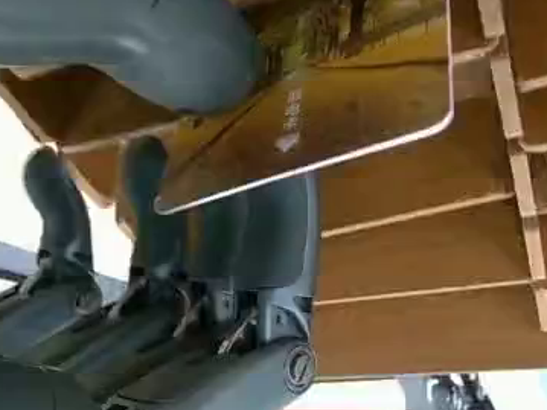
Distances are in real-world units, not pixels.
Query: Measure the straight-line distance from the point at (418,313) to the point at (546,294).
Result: 4.3cm.
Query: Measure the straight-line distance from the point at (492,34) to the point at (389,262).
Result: 8.1cm.
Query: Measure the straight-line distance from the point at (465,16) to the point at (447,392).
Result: 209.0cm.
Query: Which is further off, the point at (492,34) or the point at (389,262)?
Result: The point at (389,262).
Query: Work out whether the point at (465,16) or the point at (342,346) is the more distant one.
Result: The point at (342,346).
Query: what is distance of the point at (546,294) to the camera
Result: 17.6cm.
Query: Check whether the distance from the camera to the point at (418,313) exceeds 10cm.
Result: Yes.
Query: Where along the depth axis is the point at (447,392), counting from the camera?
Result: 205.8cm.
